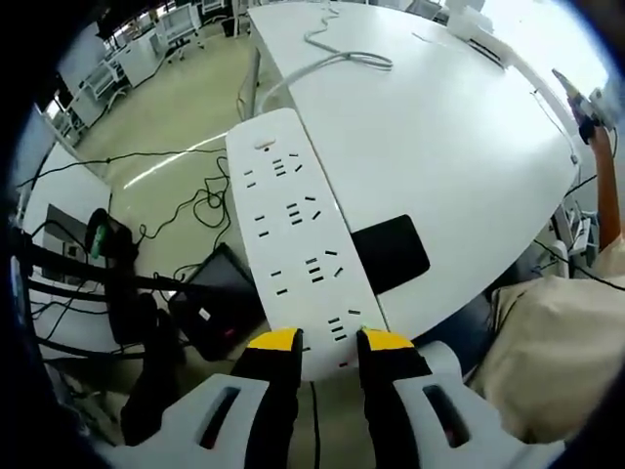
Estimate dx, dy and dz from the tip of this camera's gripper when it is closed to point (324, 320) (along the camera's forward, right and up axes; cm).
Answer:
(0.0, 0.1, -0.6)

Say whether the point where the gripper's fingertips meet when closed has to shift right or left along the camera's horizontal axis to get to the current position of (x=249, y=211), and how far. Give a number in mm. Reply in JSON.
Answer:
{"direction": "left", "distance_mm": 54}

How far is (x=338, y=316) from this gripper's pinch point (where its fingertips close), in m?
0.011

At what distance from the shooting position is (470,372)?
24.1 cm

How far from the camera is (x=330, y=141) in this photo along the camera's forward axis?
0.587 feet

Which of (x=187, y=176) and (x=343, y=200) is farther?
(x=187, y=176)

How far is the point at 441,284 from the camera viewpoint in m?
0.148

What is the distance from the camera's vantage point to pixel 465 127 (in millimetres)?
212

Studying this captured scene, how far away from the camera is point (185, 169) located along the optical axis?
96.6cm

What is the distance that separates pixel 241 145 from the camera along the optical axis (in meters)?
0.160

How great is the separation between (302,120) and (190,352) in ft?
3.542

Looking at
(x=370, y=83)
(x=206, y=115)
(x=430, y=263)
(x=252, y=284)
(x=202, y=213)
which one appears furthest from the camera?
(x=206, y=115)

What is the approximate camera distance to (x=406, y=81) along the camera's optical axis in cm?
23.0

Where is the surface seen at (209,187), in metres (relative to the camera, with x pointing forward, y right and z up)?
(0.942, -0.620, 0.249)

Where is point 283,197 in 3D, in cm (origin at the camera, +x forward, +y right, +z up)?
(14.6, -3.1, 2.7)

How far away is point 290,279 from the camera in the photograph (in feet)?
0.432

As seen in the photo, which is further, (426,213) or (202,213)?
(202,213)

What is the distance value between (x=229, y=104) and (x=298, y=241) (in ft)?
5.012

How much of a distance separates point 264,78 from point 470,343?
5.872 ft

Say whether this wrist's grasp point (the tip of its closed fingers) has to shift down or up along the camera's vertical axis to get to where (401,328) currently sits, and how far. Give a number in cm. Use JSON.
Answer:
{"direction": "down", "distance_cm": 2.2}

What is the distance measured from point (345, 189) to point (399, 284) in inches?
3.45

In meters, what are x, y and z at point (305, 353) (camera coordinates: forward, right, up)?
(0.119, -0.014, -0.078)

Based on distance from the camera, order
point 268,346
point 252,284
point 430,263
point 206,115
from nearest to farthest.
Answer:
point 268,346 → point 430,263 → point 252,284 → point 206,115

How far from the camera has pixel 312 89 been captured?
0.203m

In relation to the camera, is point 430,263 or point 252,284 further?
point 252,284

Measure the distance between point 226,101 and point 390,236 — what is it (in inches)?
63.35

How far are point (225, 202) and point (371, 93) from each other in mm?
909
